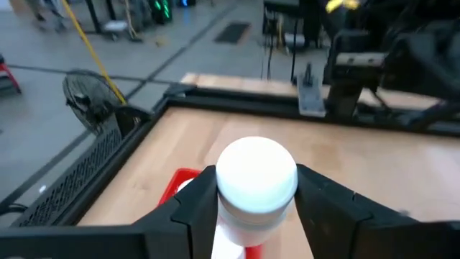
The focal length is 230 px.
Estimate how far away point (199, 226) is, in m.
0.068
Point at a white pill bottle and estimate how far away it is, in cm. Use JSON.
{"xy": [256, 180], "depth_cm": 9.2}
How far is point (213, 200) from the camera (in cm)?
8.8
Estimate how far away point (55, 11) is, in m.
4.096
